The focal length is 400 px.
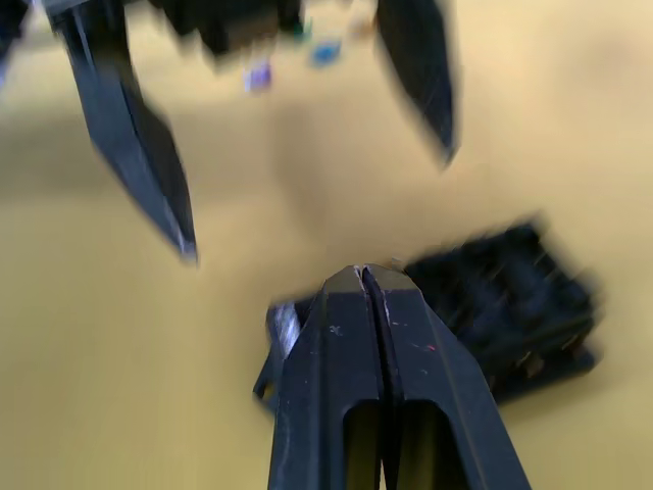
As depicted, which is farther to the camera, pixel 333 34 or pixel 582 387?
pixel 333 34

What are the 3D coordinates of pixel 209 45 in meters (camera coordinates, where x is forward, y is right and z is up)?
(0.140, -0.040, 0.069)

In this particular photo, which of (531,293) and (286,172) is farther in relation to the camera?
(286,172)

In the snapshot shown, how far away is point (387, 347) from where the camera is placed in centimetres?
6.4

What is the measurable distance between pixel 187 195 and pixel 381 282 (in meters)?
0.069

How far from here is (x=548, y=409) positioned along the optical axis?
0.129 meters

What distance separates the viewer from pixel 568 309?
4.98 inches

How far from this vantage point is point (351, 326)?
2.67 inches

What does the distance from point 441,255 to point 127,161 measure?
0.103 metres

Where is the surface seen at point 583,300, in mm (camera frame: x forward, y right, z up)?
(127, 82, -18)

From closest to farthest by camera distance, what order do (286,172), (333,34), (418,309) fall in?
(418,309) < (286,172) < (333,34)

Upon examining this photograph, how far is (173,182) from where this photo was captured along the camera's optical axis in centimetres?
11.5

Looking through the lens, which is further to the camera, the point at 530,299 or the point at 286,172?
the point at 286,172

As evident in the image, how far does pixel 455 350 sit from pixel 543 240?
0.096 metres

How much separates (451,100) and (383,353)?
0.281 ft

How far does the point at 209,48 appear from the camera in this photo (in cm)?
14.1

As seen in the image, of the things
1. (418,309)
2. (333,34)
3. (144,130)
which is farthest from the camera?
(333,34)

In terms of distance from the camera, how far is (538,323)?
0.407 feet

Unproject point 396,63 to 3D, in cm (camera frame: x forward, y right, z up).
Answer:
(13.1, 2.3, 5.9)

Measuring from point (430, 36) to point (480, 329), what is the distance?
0.092 meters

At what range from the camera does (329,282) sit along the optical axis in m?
0.085

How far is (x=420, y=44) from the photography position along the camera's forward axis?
124 mm
